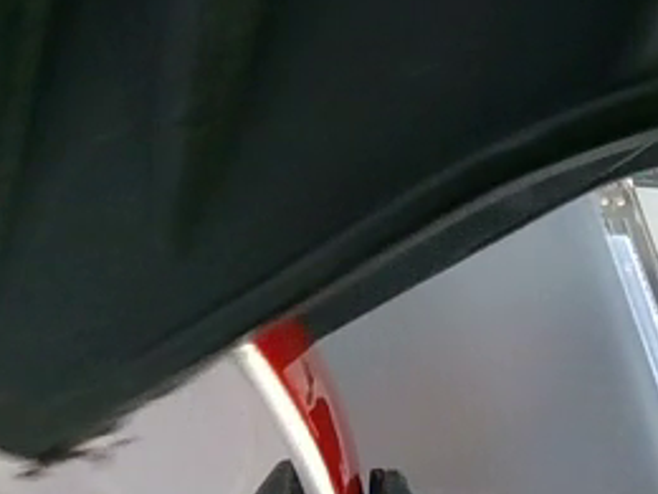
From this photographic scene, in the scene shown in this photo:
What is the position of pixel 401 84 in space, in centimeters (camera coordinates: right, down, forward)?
(0.6, -1.3, 8.2)

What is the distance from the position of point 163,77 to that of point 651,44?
0.041 meters

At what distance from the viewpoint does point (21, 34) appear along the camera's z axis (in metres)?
0.093

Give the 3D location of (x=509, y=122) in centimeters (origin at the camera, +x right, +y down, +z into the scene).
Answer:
(1.4, -1.0, 7.8)

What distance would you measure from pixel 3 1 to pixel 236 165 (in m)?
0.025

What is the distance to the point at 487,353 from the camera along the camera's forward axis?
23.54 inches

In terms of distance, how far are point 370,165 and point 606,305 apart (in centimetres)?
67.6

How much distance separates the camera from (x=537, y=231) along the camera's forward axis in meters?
0.696

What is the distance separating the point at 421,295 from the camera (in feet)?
1.878

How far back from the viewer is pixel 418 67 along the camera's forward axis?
8.1 cm

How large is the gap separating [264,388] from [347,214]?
0.123 ft

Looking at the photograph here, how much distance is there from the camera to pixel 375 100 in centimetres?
8.3

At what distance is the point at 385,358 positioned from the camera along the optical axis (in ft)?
1.735

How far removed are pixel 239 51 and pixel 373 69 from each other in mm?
12

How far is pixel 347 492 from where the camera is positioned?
124 mm

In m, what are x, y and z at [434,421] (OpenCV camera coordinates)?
(0.058, 0.096, 0.538)

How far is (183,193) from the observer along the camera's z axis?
3.61 inches
